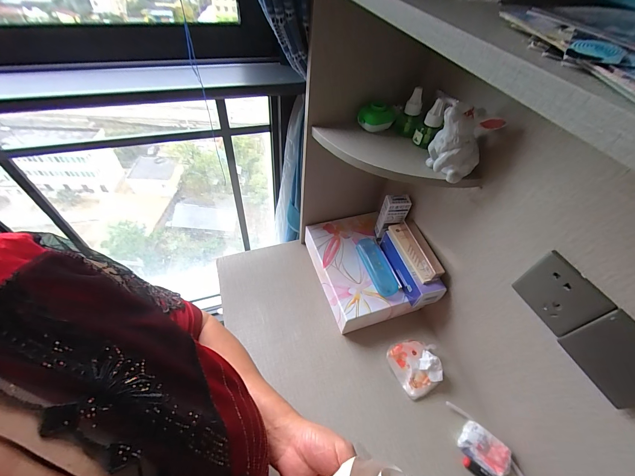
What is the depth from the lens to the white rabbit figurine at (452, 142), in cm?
40.1
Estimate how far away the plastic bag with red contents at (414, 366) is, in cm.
57.0
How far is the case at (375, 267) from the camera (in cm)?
63.4
